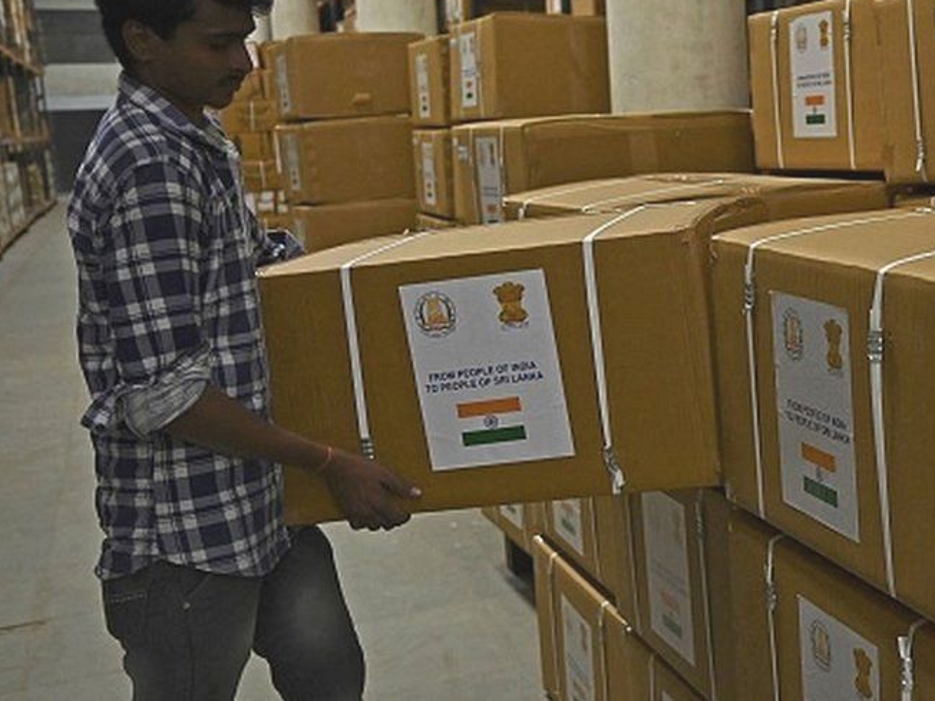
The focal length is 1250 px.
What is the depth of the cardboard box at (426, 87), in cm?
509.4
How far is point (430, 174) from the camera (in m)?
5.01
